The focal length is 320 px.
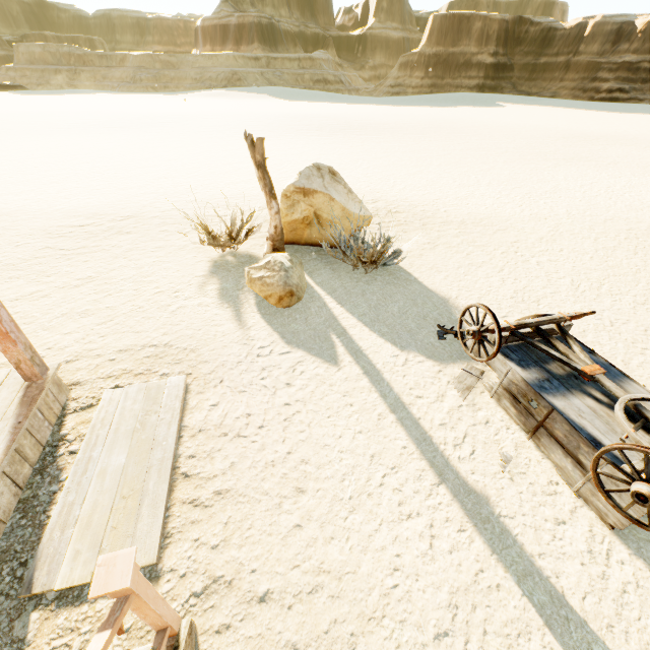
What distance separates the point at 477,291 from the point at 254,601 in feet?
18.6

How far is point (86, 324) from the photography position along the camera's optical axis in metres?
5.13

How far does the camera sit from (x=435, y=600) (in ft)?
8.02

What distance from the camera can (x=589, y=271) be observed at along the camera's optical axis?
6.81 metres

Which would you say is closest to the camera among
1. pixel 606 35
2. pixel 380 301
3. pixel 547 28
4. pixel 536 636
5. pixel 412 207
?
pixel 536 636

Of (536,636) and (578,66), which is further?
(578,66)

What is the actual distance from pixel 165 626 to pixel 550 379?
4.05 meters

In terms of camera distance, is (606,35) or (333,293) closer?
(333,293)

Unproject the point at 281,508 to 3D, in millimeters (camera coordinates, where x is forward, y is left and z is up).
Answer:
(2959, 393, -1669)

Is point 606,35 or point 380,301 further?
point 606,35

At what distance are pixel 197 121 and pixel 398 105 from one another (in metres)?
41.4

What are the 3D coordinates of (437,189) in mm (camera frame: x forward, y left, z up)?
(11945, -4125, 4983)

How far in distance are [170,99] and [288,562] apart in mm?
81032

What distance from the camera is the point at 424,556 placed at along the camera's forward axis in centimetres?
267

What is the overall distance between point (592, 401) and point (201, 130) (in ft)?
96.5

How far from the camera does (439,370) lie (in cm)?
441

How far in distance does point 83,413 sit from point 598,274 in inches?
361

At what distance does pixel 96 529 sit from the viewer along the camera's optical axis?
2762 millimetres

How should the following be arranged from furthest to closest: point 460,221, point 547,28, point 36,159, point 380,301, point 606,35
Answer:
point 547,28 > point 606,35 > point 36,159 > point 460,221 > point 380,301

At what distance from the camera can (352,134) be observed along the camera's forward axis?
79.3 ft

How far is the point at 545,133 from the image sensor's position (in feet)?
86.0

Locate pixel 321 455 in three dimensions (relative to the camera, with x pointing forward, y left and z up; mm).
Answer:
(3383, 37, -1358)

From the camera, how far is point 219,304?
18.5 ft
